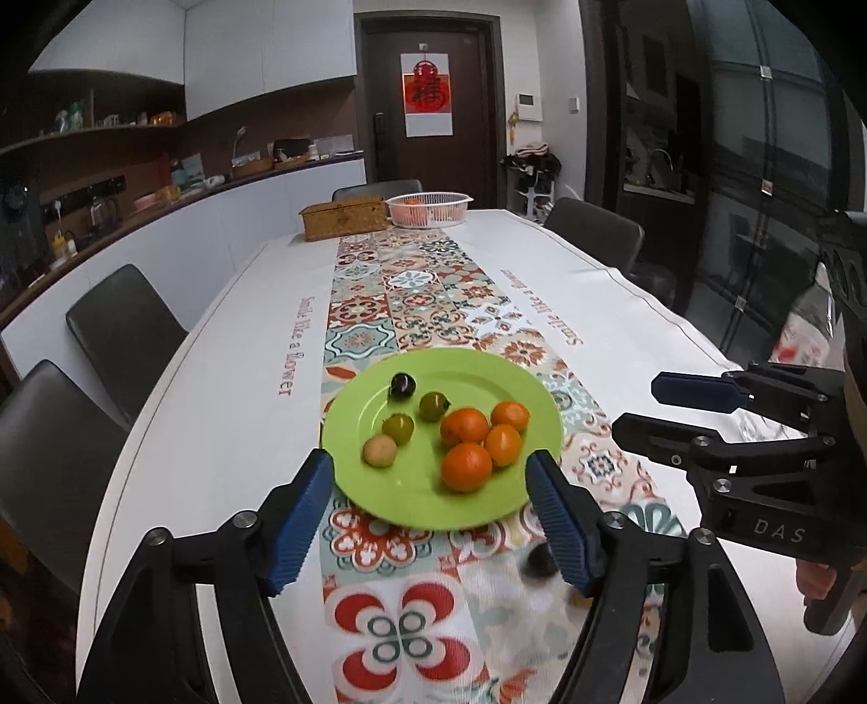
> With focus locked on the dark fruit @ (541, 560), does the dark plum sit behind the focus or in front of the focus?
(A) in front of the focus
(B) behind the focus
B
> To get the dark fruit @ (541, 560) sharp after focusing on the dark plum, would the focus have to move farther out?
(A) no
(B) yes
A
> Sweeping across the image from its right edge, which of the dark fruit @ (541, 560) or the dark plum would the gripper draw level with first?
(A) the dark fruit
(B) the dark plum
A
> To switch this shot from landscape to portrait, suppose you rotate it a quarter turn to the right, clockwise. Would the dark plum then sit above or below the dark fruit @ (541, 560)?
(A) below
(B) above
B
